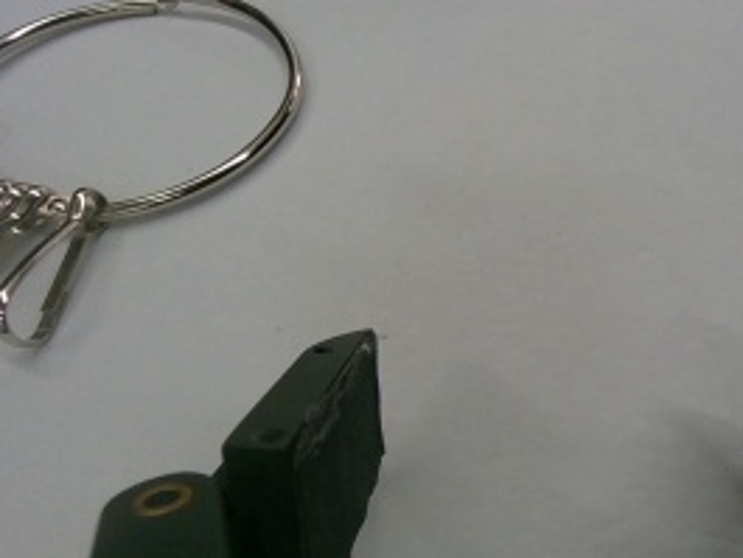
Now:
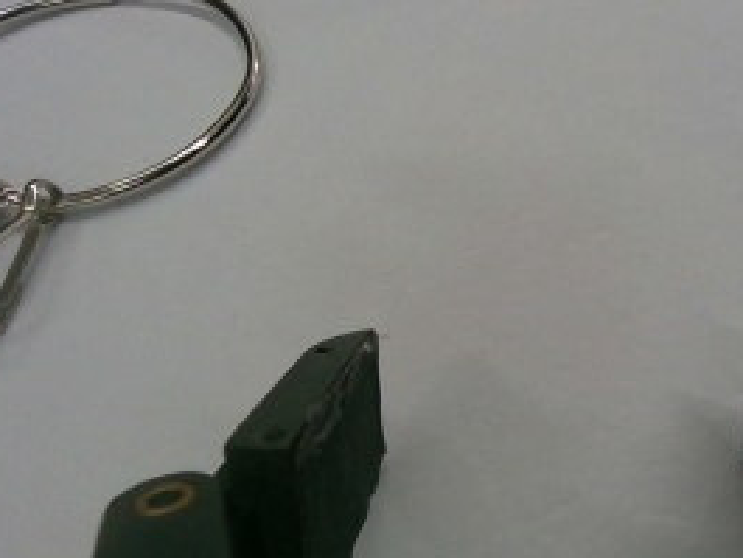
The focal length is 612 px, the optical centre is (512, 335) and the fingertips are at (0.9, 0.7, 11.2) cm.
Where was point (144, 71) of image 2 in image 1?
[185, 82]
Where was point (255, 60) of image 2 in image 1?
[297, 74]
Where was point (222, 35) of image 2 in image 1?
[264, 48]
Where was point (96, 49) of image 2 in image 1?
[138, 58]
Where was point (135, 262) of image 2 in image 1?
[179, 272]
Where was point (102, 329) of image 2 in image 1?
[147, 339]
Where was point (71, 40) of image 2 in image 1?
[114, 48]
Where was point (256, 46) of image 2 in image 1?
[298, 60]
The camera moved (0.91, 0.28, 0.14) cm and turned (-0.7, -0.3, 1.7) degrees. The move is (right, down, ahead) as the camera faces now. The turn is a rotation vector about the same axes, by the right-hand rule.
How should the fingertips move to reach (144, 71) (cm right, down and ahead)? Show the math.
Match in image 1: (185, 82)
Lens distortion: small
With the camera's turn undone = (185, 82) rotated by (0.7, 0.3, -1.7) degrees = (180, 84)
Shift in x = 180 − 144 = 36 px
Pixels from centre = 180 − 512 = -332 px
Depth = (focal length × move right − pixels from centre × move ahead) ÷ shift = (612 × 0.91 − (-332) × 0.14) ÷ 36 = (556.92 − (-46.48)) ÷ 36 = 603.4 ÷ 36 = 16.8 cm
Right of the camera = (x − centre x) × depth ÷ focal length = (144 − 512) × 16.8 ÷ 612 = -10.1 cm
Down from the camera = (y − centre y) × depth ÷ focal length = (71 − 335) × 16.8 ÷ 612 = -7.2 cm
From the fingertips = (right, down, depth) − fingertips = (-10.1, -7.2, 16.8) − (0.9, 0.7, 11.2) = (-11.0, -7.9, 5.6) cm
Between the fingers? no
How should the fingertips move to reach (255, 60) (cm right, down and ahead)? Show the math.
Match in image 1: (297, 74)
Lens distortion: small
With the camera's turn undone = (297, 74) rotated by (0.7, 0.3, -1.7) degrees = (292, 72)
Shift in x = 292 − 255 = 37 px
Pixels from centre = 292 − 512 = -220 px
Depth = (focal length × move right − pixels from centre × move ahead) ÷ shift = (612 × 0.91 − (-220) × 0.14) ÷ 37 = (556.92 − (-30.8)) ÷ 37 = 587.72 ÷ 37 = 15.9 cm
Right of the camera = (x − centre x) × depth ÷ focal length = (255 − 512) × 15.9 ÷ 612 = -6.7 cm
Down from the camera = (y − centre y) × depth ÷ focal length = (60 − 335) × 15.9 ÷ 612 = -7.1 cm
From the fingertips = (right, down, depth) − fingertips = (-6.7, -7.1, 15.9) − (0.9, 0.7, 11.2) = (-7.6, -7.8, 4.7) cm
Between the fingers? no
